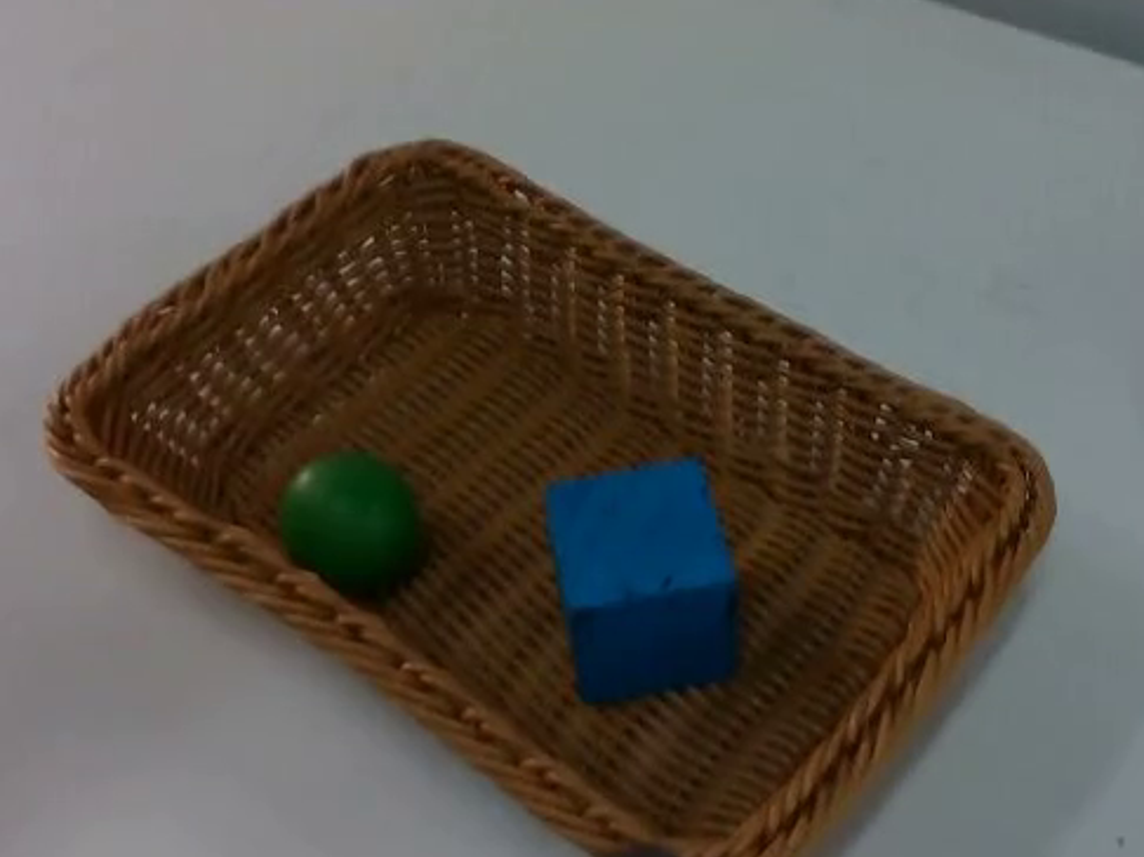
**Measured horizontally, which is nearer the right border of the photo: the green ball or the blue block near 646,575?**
the blue block

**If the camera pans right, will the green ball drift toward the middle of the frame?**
no

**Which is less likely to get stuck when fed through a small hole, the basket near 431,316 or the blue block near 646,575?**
the blue block

